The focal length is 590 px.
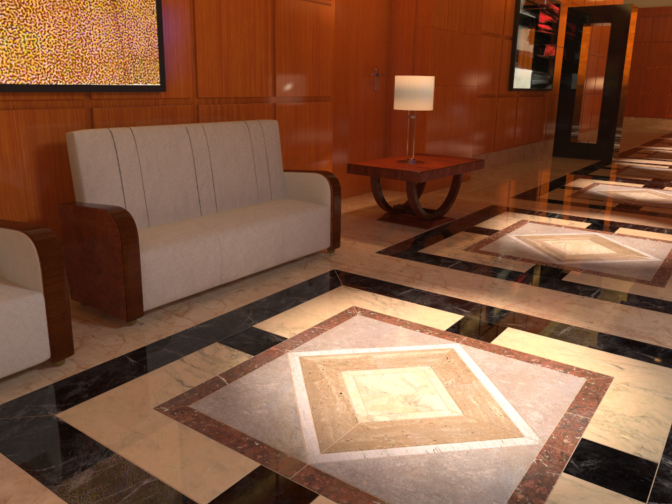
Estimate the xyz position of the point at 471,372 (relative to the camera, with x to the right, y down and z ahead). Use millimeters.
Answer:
(582, 518, 2571)

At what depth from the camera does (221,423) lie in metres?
2.16

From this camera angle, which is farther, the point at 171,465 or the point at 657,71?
the point at 657,71

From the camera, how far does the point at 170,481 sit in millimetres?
1847

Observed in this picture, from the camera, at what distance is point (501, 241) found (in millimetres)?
4717

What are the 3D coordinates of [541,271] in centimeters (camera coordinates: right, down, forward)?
(137, 13, 397)

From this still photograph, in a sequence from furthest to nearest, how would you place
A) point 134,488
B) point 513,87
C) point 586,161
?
point 586,161 → point 513,87 → point 134,488

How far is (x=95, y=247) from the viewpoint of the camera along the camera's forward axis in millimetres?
2936

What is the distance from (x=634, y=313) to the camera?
327cm

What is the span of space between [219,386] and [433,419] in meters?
0.86

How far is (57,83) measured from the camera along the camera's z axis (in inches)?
123

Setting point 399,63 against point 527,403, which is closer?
point 527,403

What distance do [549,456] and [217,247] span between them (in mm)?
2028

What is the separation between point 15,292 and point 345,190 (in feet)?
13.9

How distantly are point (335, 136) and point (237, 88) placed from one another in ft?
6.10

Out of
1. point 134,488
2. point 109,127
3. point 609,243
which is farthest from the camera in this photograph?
point 609,243

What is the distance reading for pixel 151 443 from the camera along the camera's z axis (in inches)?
80.0

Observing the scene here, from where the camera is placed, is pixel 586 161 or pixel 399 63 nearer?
pixel 399 63

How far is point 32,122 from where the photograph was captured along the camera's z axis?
3.12 m

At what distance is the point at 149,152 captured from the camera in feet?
11.1

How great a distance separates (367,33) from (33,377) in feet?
16.0

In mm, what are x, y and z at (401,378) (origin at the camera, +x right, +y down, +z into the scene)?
(276, 530, 2508)

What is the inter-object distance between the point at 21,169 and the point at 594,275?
3.51 meters
